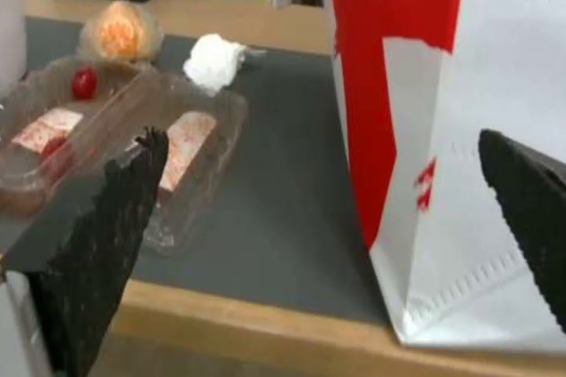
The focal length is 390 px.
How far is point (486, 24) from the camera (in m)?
0.174
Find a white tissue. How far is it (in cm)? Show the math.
Location: (216, 58)
Edges: (190, 51), (235, 74)
Span in pixels = √((235 − 190)² + (74 − 51)²) = 51 px
Real span ≈ 6.7 cm
Distance = focal length × real span / span in pixels = 390 × 6.7 / 51 = 51.2 cm
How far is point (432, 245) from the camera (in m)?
0.208
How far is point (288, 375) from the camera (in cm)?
23.4
